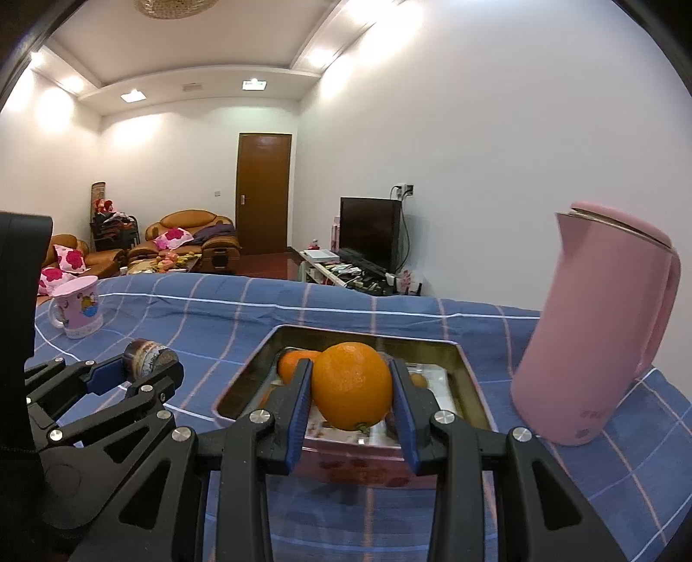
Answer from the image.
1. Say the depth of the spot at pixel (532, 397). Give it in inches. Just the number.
8.1
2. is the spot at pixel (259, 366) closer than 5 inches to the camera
no
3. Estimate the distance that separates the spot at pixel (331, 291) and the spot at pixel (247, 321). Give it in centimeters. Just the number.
12.0
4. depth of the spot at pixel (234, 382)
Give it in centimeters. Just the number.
18.9
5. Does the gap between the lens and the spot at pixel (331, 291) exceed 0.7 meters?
no
